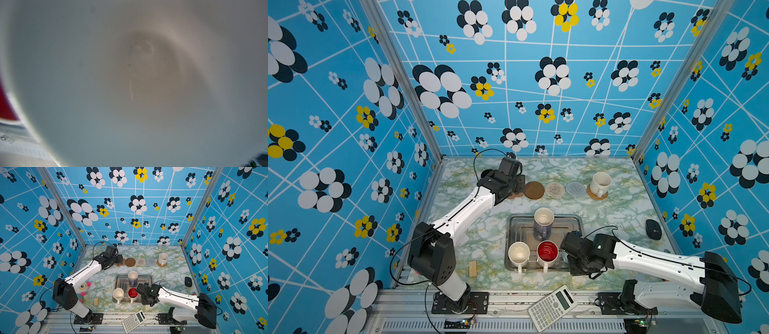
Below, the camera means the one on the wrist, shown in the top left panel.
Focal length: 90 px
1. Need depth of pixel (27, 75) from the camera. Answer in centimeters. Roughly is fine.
About 5 centimeters.
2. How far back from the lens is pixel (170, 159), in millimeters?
About 76 millimeters.
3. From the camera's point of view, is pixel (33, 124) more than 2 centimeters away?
Yes.
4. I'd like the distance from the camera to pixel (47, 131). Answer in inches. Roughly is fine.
About 2 inches.
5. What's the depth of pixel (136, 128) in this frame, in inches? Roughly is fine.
About 4 inches.
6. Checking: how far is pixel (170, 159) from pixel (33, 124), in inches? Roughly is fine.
About 4 inches.
